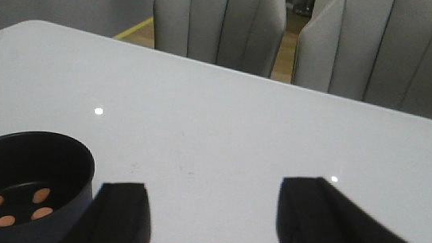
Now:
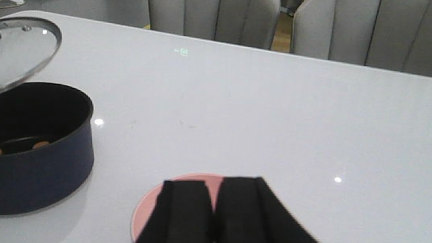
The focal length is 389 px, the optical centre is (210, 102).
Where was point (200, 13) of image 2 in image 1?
[204, 24]
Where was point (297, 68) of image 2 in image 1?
[298, 103]
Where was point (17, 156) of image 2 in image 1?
[18, 228]
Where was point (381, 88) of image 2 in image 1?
[379, 131]
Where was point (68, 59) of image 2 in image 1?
[70, 80]
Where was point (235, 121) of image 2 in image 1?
[233, 166]
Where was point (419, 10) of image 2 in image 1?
[424, 39]
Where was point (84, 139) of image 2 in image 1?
[83, 202]
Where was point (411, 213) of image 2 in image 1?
out of view
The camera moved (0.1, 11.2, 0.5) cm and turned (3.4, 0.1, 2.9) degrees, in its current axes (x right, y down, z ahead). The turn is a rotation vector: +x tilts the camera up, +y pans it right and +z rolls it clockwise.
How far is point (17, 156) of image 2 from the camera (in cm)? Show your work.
In image 1: (18, 228)
Lens distortion: small
Corrected for the turn = (18, 228) rotated by (-3.4, -0.1, -2.9) degrees = (20, 264)
Disparity in y = 264 - 156 = 108 px
Pixels from centre = 264 - 102 = 162 px
Depth = (focal length * move down - pixels from centre * move ahead) / disparity = (389 * 11.2 - 162 * 0.5) / 108 = (4356.8 - 81) / 108 = 4275.8 / 108 = 39.6 cm
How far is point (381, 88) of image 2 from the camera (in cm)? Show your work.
In image 1: (379, 131)
Lens distortion: small
Corrected for the turn = (379, 131) rotated by (-3.4, -0.1, -2.9) degrees = (381, 146)
Disparity in y = 146 - 88 = 58 px
Pixels from centre = 146 - 102 = 44 px
Depth = (focal length * move down - pixels from centre * move ahead) / disparity = (389 * 11.2 - 44 * 0.5) / 58 = (4356.8 - 22) / 58 = 4334.8 / 58 = 74.7 cm
